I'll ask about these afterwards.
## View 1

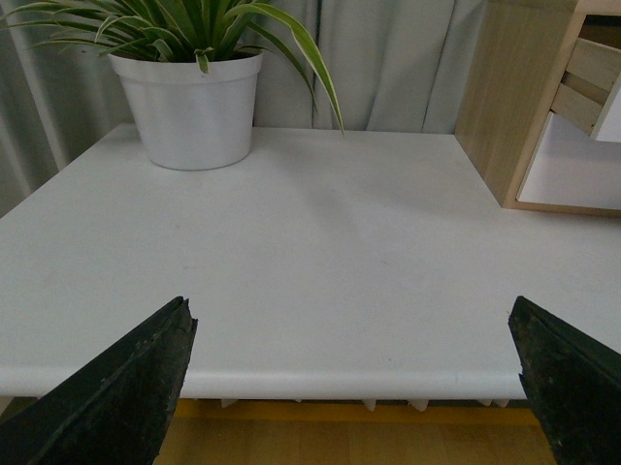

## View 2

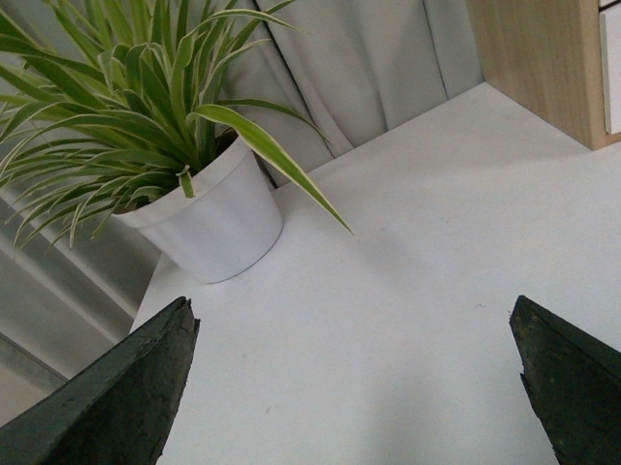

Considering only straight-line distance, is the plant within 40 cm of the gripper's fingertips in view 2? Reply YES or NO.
YES.
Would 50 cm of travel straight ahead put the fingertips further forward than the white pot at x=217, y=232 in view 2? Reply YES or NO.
YES.
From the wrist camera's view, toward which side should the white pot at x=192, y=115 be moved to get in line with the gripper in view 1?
Right.
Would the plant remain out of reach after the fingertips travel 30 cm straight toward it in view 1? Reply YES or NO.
YES.
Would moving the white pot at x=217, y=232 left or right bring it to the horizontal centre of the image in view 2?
Right.
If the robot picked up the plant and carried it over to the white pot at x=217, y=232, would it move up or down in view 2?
Down.
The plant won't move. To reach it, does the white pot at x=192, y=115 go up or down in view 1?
Up.
